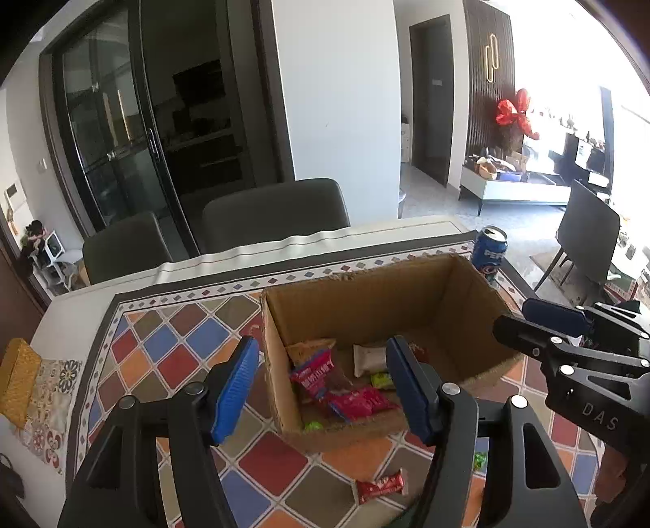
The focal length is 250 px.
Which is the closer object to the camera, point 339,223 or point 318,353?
point 318,353

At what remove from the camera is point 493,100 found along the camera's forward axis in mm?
1521

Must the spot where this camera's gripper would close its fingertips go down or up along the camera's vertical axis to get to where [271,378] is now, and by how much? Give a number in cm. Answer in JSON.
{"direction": "down", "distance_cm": 4.3}

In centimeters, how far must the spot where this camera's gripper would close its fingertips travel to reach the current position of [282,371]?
12.6

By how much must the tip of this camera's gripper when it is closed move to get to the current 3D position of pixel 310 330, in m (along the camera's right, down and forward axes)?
(-0.013, 0.031, 0.169)

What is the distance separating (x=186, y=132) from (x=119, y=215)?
2.02m

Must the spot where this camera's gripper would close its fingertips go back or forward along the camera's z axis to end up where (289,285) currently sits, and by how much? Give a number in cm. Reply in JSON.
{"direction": "forward", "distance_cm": 11.8}

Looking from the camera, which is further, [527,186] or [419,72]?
[419,72]

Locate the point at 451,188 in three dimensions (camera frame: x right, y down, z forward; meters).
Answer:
(1.437, -0.971, 2.382)

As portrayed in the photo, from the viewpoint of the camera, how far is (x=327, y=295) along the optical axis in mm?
263

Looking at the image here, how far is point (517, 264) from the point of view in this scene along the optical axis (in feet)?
4.79

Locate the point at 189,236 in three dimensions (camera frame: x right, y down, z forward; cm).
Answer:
(-84.0, -25.5, 142.0)

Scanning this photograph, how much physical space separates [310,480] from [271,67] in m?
1.35

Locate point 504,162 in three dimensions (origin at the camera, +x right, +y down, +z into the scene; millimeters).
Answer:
(1725, -1074, 1711)

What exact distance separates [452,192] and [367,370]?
2.70m

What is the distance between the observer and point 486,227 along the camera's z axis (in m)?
0.38

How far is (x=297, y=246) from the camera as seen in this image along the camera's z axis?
0.57m

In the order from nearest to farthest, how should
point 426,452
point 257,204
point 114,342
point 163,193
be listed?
point 426,452 → point 114,342 → point 257,204 → point 163,193

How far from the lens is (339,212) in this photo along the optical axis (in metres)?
0.62

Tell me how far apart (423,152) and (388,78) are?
2.39 m

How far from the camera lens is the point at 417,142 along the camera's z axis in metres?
2.90

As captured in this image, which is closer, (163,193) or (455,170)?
(163,193)

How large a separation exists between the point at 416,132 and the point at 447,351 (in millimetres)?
3427

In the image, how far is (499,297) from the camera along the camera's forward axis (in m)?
0.21

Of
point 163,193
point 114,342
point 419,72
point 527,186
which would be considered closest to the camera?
point 114,342

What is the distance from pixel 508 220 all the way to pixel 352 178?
177.5cm

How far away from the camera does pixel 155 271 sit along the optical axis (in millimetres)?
554
